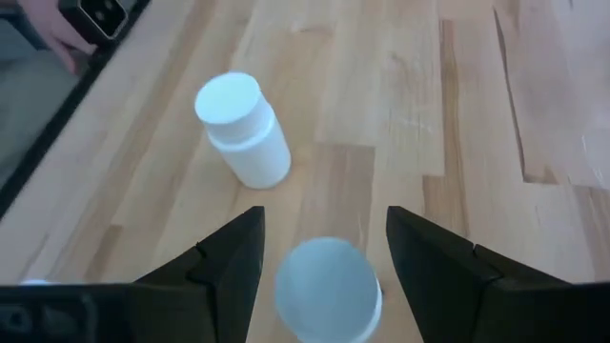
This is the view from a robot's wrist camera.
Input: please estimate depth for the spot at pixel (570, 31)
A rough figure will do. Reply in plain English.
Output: Maybe 0.23 meters.
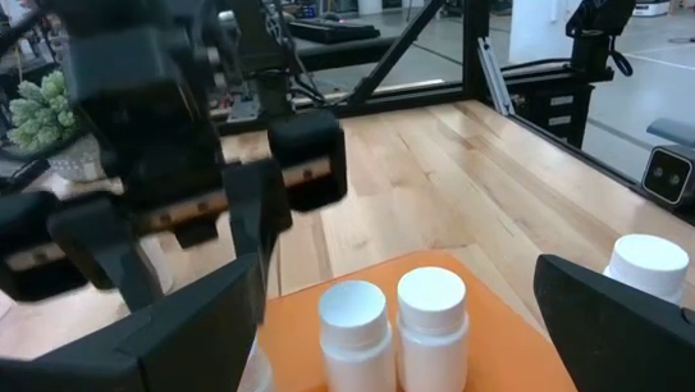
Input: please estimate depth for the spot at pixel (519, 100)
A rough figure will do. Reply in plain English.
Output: Maybe 0.76 meters.
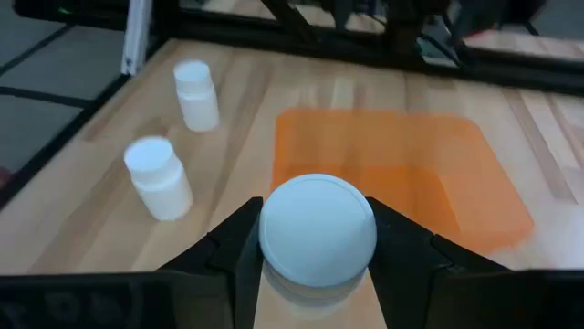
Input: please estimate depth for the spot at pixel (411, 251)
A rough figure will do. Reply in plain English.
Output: Maybe 0.07 meters.
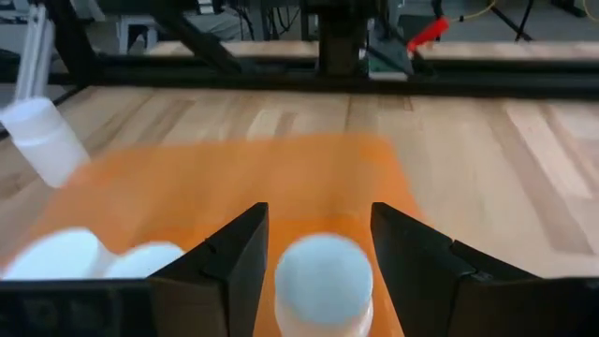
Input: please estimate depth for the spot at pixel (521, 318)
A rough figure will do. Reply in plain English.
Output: Maybe 0.05 meters.
